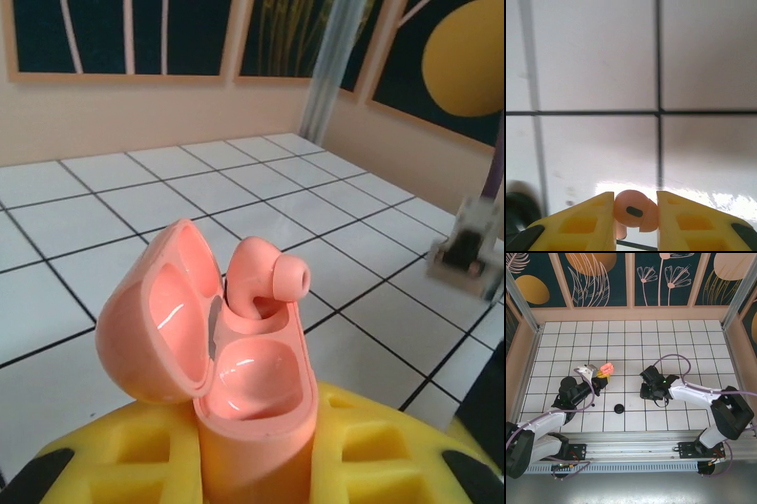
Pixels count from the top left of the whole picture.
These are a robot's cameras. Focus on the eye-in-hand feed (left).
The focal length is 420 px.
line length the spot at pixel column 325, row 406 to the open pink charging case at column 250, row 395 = 14 mm.
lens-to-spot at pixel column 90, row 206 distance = 472 mm.
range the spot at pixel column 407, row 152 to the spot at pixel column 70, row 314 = 674 mm.
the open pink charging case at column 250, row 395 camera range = 76 mm.
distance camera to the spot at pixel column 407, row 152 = 784 mm.
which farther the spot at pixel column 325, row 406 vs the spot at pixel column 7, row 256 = The spot at pixel column 7, row 256.
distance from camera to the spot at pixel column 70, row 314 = 332 mm.
